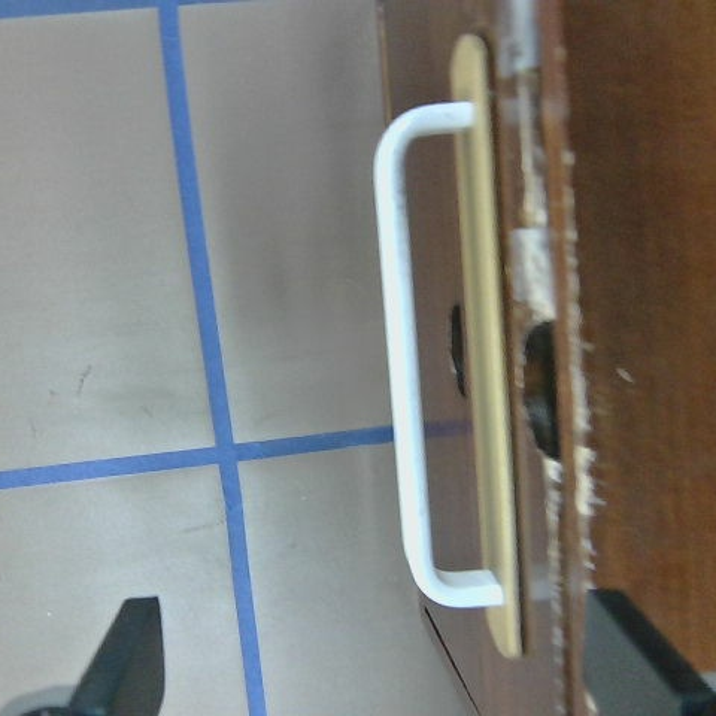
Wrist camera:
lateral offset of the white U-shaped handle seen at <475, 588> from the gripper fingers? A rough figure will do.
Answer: Close to 41 millimeters right.
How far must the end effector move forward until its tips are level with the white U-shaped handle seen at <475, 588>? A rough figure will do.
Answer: Looks like 71 millimeters.
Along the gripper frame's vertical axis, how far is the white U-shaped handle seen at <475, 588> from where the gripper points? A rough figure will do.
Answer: Move 27 millimeters down.
